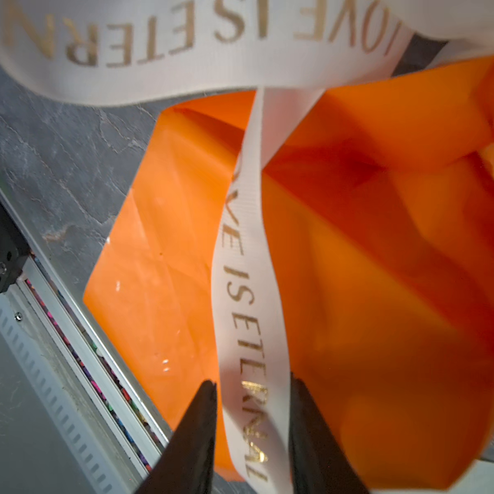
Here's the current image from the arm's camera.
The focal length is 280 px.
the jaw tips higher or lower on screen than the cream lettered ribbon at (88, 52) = lower
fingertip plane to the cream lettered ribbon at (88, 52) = 9 mm
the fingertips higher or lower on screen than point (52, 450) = higher
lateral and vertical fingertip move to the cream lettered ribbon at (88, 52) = 34 mm left; 94 mm up
